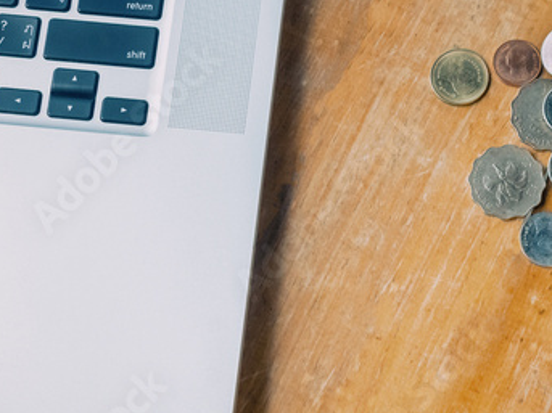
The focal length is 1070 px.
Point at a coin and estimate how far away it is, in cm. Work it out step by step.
Location: (507, 182)
Endpoints: (472, 171), (543, 192)
Apparent size = √((543 - 472)² + (192 - 171)²) = 74 px
Real size ≈ 2.8 cm
Depth = focal length × real size / apparent size = 1070 × 2.8 / 74 = 40.5 cm
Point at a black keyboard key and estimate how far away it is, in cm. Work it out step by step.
Location: (102, 44)
Endpoints: (47, 39), (155, 47)
Apparent size = √((155 - 47)² + (47 - 39)²) = 108 px
Real size ≈ 3.7 cm
Depth = focal length × real size / apparent size = 1070 × 3.7 / 108 = 36.7 cm
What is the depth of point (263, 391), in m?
0.400
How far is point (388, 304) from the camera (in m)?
0.402
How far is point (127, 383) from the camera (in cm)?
36.8
